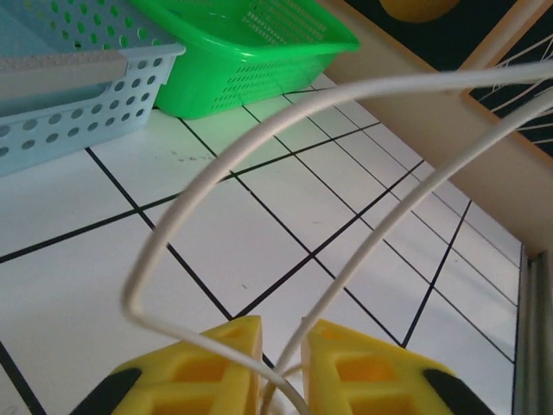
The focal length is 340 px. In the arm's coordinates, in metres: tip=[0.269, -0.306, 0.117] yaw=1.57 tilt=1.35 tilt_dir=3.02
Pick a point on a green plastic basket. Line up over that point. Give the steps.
Green plastic basket: at (252, 49)
Spot straight below the gripper: below the image
Error right in the image ~ -0.020 m
Error up in the image ~ 0.235 m
Image right, in the arm's axes = (cos(yaw), sin(yaw)) = (cos(1.57), sin(1.57)) = (0.001, 1.000)
Image up, in the arm's axes = (-sin(yaw), cos(yaw)) = (-1.000, 0.001)
Move = error right * image right + error up * image up = -0.020 * (0.001, 1.000) + 0.235 * (-1.000, 0.001) = (-0.235, -0.020) m
New position = tip + move = (0.269, -0.306) + (-0.235, -0.020) = (0.034, -0.326) m
Distance to move = sqrt((-0.235)**2 + (-0.020)**2) = 0.236 m
Lined up before moving (within 0.02 m)? 0.236 >= 0.02, so no
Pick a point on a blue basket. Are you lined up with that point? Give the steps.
Blue basket: at (85, 65)
Spot straight below the gripper: below the image
Error right in the image ~ -0.102 m
Error up in the image ~ 0.136 m
Image right, in the arm's axes = (cos(yaw), sin(yaw)) = (cos(1.57), sin(1.57)) = (0.001, 1.000)
Image up, in the arm's axes = (-sin(yaw), cos(yaw)) = (-1.000, 0.001)
Move = error right * image right + error up * image up = -0.102 * (0.001, 1.000) + 0.136 * (-1.000, 0.001) = (-0.136, -0.102) m
New position = tip + move = (0.269, -0.306) + (-0.136, -0.102) = (0.133, -0.408) m
Distance to move = sqrt((-0.136)**2 + (-0.102)**2) = 0.170 m
Lined up (within 0.02 m)? 0.170 >= 0.02, so no
